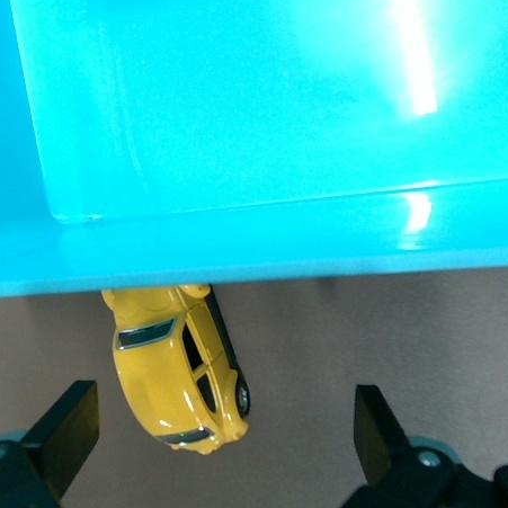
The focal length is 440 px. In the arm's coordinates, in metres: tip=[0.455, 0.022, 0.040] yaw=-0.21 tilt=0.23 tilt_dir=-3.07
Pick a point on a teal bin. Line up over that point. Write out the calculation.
Teal bin: at (109, 126)
Where the gripper would land: (256, 355)
Gap right in the image: about -0.070 m
Gap up in the image: about 0.111 m
Image right, in the arm's axes = (cos(yaw), sin(yaw)) = (cos(-0.21), sin(-0.21)) = (0.978, -0.208)
Image up, in the arm's axes = (-sin(yaw), cos(yaw)) = (0.208, 0.978)
Move = gap right * image right + gap up * image up = -0.070 * (0.978, -0.208) + 0.111 * (0.208, 0.978) = (-0.045, 0.123) m
Goal = tip + move = (0.455, 0.022) + (-0.045, 0.123) = (0.410, 0.145) m
Distance to move = sqrt((-0.045)^2 + 0.123^2) = 0.131 m
Lined up before moving (within 0.02 m)? 0.131 >= 0.02, so no
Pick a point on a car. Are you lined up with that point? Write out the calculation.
Car: at (185, 388)
Where the gripper would land: (256, 355)
Gap right in the image: about -0.024 m
Gap up in the image: about -0.003 m
Image right, in the arm's axes = (cos(yaw), sin(yaw)) = (cos(-0.21), sin(-0.21)) = (0.978, -0.208)
Image up, in the arm's axes = (-sin(yaw), cos(yaw)) = (0.208, 0.978)
Move = gap right * image right + gap up * image up = -0.024 * (0.978, -0.208) + (-0.003) * (0.208, 0.978) = (-0.024, 0.002) m
Goal = tip + move = (0.455, 0.022) + (-0.024, 0.002) = (0.431, 0.024) m
Distance to move = sqrt((-0.024)^2 + 0.002^2) = 0.024 m
Lined up (within 0.02 m)? 0.024 >= 0.02, so no
